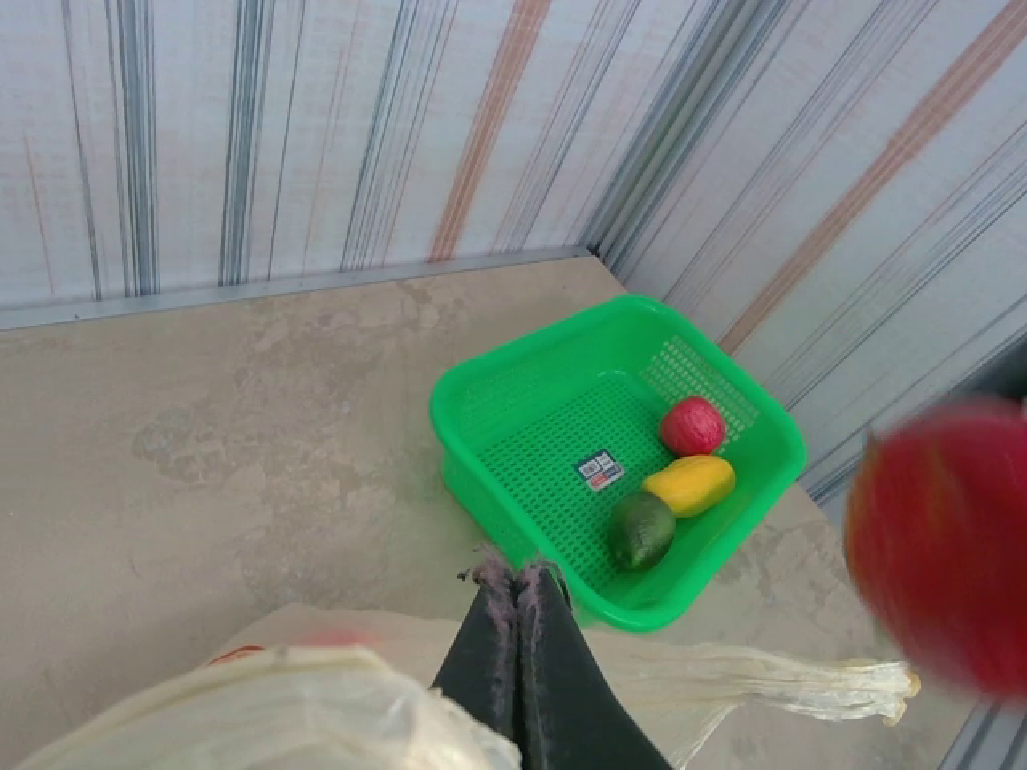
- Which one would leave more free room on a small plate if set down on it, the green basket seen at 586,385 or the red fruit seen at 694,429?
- the red fruit
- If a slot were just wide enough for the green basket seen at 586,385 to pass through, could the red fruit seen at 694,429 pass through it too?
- yes
